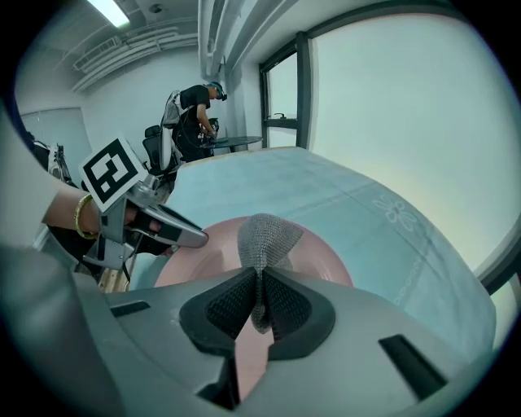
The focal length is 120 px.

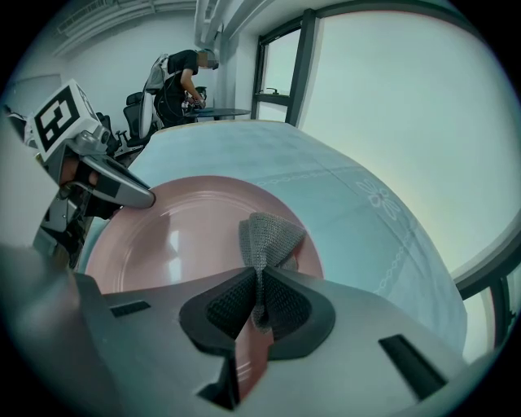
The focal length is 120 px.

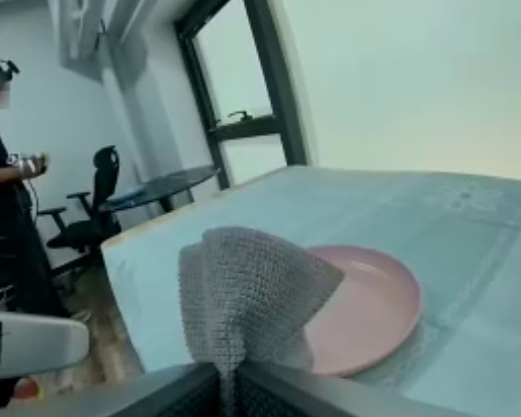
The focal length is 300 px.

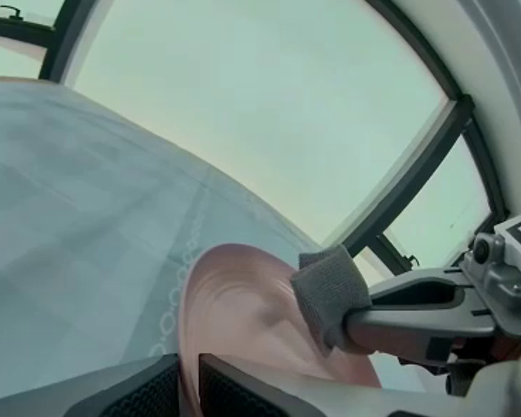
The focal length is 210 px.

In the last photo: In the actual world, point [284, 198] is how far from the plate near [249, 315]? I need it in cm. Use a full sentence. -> The direct distance between point [284, 198] and the plate near [249, 315] works out to 90.4 centimetres.
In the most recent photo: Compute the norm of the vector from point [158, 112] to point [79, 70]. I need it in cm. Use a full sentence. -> A straight line from point [158, 112] to point [79, 70] would be 45.3 centimetres long.
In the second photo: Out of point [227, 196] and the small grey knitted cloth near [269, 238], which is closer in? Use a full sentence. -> Checking point [227, 196] against the small grey knitted cloth near [269, 238], the one with less depth is the small grey knitted cloth near [269, 238].
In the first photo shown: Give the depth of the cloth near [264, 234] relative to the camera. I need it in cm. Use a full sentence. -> The estimated depth of the cloth near [264, 234] from the camera is 11.4 centimetres.
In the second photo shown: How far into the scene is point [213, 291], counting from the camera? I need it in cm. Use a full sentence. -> The z-distance from the camera to point [213, 291] is 6.4 centimetres.
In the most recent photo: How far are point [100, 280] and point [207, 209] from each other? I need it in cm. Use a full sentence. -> The distance separating point [100, 280] and point [207, 209] is roughly 24.1 centimetres.
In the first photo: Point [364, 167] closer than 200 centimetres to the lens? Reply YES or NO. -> YES
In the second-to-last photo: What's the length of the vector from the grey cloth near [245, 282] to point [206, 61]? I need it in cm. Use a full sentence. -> A straight line from the grey cloth near [245, 282] to point [206, 61] would be 225.8 centimetres long.
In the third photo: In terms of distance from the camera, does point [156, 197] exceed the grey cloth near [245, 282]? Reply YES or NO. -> YES
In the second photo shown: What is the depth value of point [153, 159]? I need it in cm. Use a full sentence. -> Looking through the camera, point [153, 159] is about 26.3 centimetres away.
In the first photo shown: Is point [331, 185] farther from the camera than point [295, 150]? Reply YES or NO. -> NO
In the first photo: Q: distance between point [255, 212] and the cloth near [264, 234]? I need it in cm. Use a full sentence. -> As the crow flies, point [255, 212] to the cloth near [264, 234] is 16.7 centimetres.
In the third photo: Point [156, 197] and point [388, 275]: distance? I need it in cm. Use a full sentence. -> Measured point to point, point [156, 197] and point [388, 275] are 137.2 centimetres apart.
